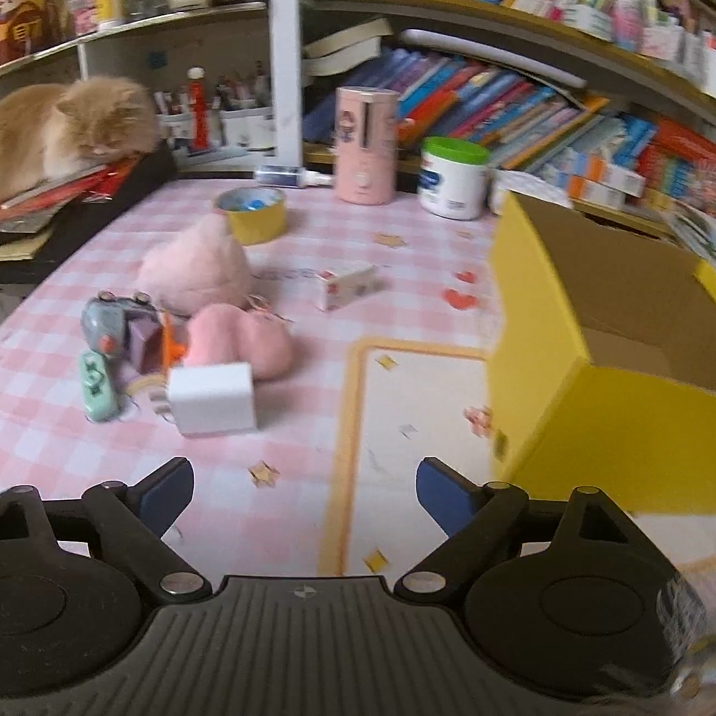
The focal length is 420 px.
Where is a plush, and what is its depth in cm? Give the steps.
Pixel: (223, 333)
Edge pixels: (187, 332), (294, 350)
Size in pixels = sqrt((294 - 187)^2 + (350 - 332)^2) = 109 px
Actual size: about 7.4 cm
Distance = focal length * actual size / size in pixels = 420 * 7.4 / 109 = 28.5 cm
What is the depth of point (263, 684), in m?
0.04
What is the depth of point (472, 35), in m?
0.47
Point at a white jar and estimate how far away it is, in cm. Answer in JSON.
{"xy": [453, 181], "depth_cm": 47.2}
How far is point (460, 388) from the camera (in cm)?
29.0
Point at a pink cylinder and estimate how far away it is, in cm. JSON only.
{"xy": [364, 111], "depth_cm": 44.3}
